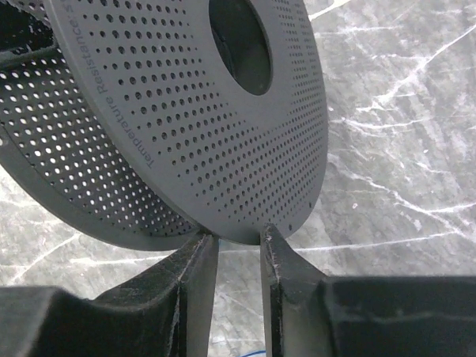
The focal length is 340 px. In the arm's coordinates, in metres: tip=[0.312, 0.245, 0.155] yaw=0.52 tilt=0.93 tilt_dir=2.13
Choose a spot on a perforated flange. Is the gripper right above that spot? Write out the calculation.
Perforated flange: at (38, 127)
Spot straight below the gripper: (239, 231)
Offset right in the image ≈ -0.081 m
Offset up in the image ≈ 0.043 m
Image right, in the arm's axes = (cos(yaw), sin(yaw)) = (cos(0.52), sin(0.52)) = (0.868, 0.497)
Image up, in the arm's axes = (-sin(yaw), cos(yaw)) = (-0.497, 0.868)
Move = offset right × image right + offset up × image up = -0.081 × (0.868, 0.497) + 0.043 × (-0.497, 0.868) = (-0.092, -0.003) m
New position = tip + move = (0.312, 0.245) + (-0.092, -0.003) = (0.220, 0.242) m
Distance to move = √((-0.092)² + (-0.003)²) = 0.092 m
Lined up (within 0.02 m)? 0.092 ≥ 0.02, so no
